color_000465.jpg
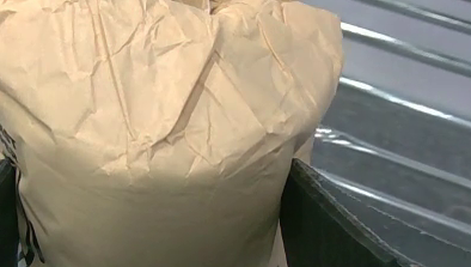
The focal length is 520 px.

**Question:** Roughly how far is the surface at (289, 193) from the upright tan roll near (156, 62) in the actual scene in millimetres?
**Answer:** 51

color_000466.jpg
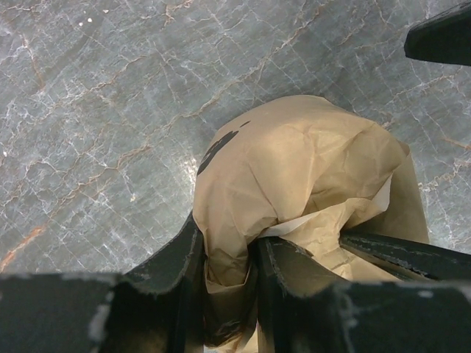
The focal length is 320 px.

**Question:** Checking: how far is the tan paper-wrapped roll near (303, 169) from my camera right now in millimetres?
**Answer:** 100

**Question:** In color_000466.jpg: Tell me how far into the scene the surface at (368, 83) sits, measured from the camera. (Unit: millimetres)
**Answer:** 217

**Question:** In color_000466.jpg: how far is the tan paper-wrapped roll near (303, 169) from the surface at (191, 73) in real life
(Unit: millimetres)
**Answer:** 154

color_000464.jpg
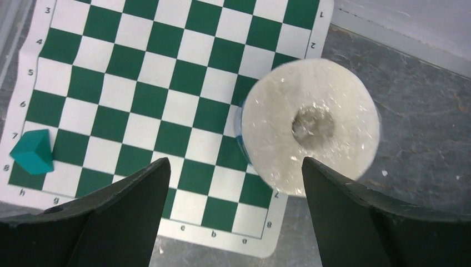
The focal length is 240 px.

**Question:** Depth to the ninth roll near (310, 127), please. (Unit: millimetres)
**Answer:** 186

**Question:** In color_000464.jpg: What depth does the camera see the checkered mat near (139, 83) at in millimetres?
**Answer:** 277

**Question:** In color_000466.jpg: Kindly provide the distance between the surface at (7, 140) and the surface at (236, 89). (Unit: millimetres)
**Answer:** 181

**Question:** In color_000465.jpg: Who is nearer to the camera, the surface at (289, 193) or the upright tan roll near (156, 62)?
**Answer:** upright tan roll near (156, 62)

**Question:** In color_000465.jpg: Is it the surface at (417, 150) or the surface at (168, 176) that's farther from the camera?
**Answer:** surface at (417, 150)

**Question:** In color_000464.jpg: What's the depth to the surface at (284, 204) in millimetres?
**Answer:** 288

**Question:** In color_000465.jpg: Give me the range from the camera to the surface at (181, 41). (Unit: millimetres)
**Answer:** 110

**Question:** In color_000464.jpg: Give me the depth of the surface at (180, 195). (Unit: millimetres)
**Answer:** 281

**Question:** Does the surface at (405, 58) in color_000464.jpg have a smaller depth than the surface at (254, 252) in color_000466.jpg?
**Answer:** No

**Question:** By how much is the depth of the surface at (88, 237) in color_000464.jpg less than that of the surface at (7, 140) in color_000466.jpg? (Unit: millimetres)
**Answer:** 178

